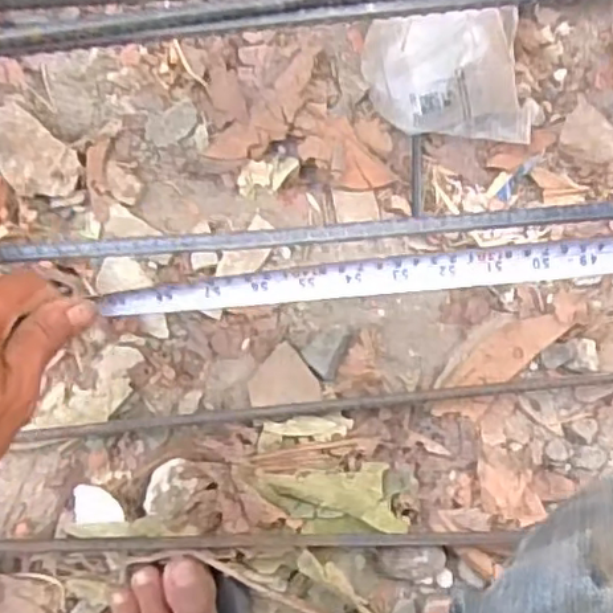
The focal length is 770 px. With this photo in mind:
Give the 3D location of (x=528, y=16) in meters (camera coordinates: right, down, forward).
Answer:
(0.162, -0.210, 0.554)

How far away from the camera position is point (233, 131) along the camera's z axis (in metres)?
0.552

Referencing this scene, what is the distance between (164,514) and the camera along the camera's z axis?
555mm

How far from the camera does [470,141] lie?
0.557 meters

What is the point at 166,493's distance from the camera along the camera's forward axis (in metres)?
0.554

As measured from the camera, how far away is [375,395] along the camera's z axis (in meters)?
0.557

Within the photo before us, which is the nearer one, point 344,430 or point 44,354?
point 44,354

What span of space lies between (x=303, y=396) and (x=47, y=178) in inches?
9.14

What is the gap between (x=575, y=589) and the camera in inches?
6.37

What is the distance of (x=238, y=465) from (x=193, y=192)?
19.6 centimetres

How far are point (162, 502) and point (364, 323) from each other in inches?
7.54

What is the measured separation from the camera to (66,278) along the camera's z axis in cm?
55.1

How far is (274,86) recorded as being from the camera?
0.545 metres

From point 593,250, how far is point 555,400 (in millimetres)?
185

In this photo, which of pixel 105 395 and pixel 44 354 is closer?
pixel 44 354

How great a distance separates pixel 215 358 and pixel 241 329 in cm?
2.9

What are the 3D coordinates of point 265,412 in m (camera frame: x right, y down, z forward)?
(-0.028, 0.075, 0.552)

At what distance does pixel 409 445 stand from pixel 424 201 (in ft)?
0.582

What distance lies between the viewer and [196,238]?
16.44 inches

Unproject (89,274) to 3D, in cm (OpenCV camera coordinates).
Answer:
(-15.2, -2.2, 56.0)
